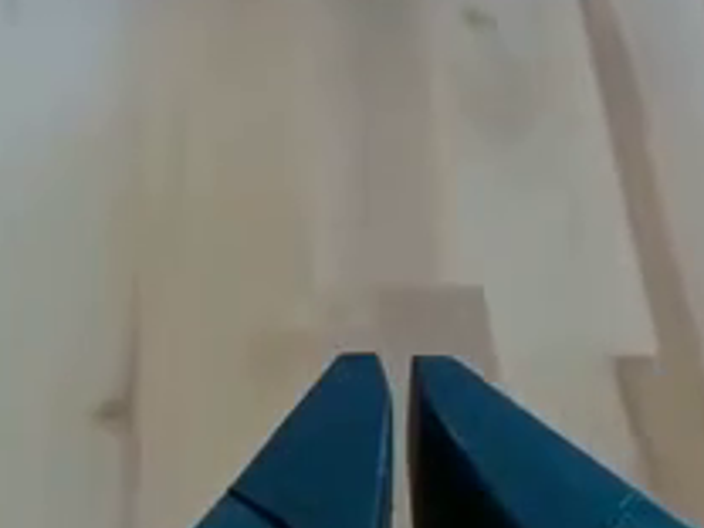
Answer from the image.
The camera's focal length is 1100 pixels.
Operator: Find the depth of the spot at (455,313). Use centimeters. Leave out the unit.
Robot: 27.7
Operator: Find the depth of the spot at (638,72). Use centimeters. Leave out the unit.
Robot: 32.1
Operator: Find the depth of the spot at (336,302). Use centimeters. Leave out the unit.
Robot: 27.3
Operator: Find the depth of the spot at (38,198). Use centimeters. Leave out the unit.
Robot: 27.3
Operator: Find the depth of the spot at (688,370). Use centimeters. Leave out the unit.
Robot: 28.0
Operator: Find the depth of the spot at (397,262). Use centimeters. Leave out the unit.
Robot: 28.1
